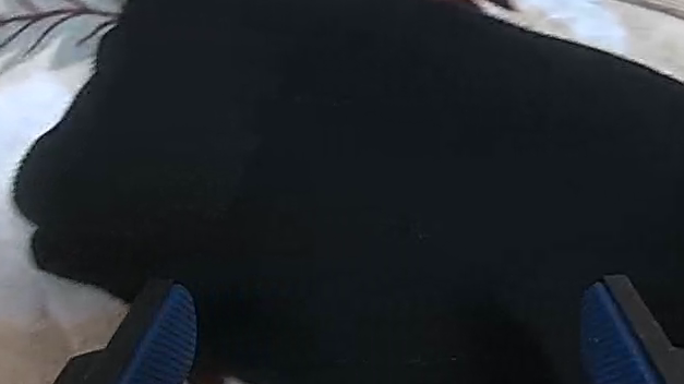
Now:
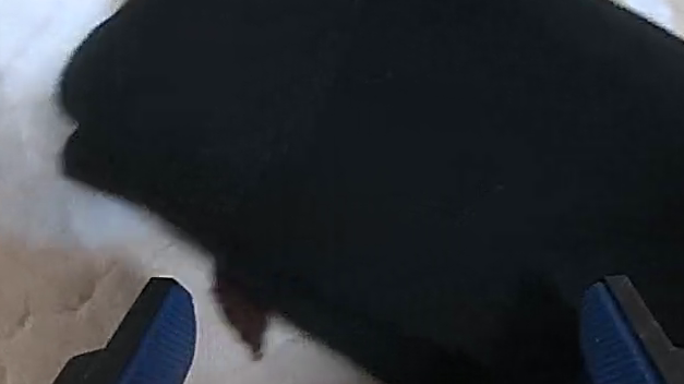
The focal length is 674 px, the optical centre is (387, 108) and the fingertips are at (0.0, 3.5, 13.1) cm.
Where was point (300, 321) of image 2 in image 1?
[252, 381]
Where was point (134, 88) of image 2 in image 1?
[77, 189]
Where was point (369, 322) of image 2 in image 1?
[318, 376]
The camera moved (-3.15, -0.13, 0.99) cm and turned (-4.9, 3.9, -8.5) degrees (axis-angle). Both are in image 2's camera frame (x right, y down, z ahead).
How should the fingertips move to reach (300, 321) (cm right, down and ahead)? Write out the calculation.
Match in image 1: (252, 381)
Lens distortion: too large to triangulate
Depth ≈ 14.2 cm
Right of the camera ≈ -1.9 cm
Down from the camera ≈ 4.7 cm
Offset = (right, down, depth) - fingertips = (-1.9, 4.7, 14.2) - (0.0, 3.5, 13.1) = (-1.9, 1.2, 1.1) cm
Would the fingertips close on that exact spot? maybe
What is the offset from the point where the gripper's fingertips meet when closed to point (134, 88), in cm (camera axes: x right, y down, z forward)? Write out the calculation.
Match in image 1: (77, 189)
Lens distortion: too large to triangulate
Depth ≈ 12.9 cm
Right of the camera ≈ -5.1 cm
Down from the camera ≈ -0.4 cm
Offset = (right, down, depth) - fingertips = (-5.1, -0.4, 12.9) - (0.0, 3.5, 13.1) = (-5.1, -3.9, -0.2) cm
Would the fingertips close on that exact spot? no
